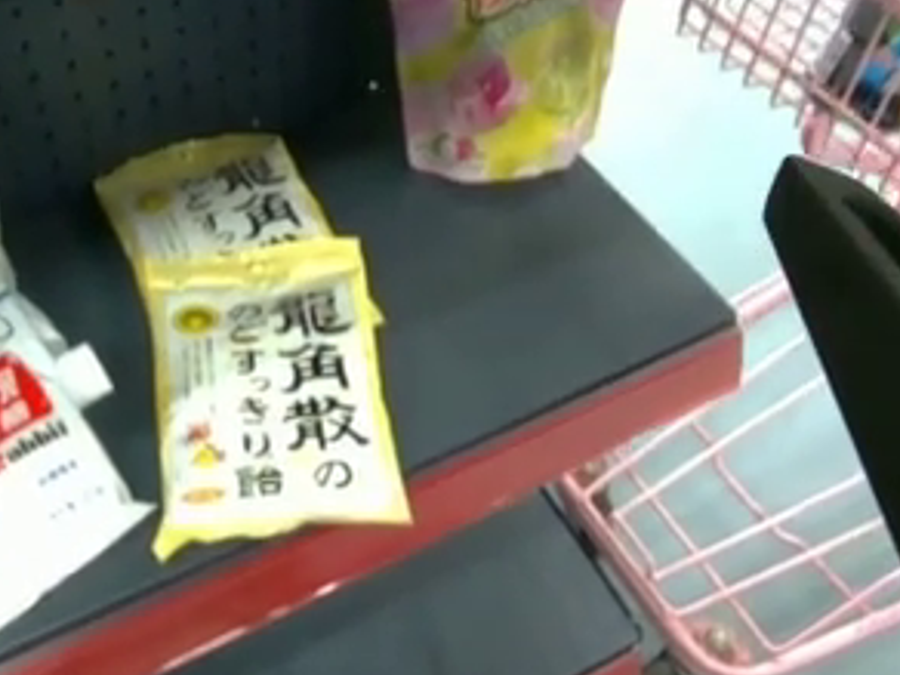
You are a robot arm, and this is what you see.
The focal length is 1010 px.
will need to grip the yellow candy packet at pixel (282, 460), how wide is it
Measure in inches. 4.8
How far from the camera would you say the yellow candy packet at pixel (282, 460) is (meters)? 0.530
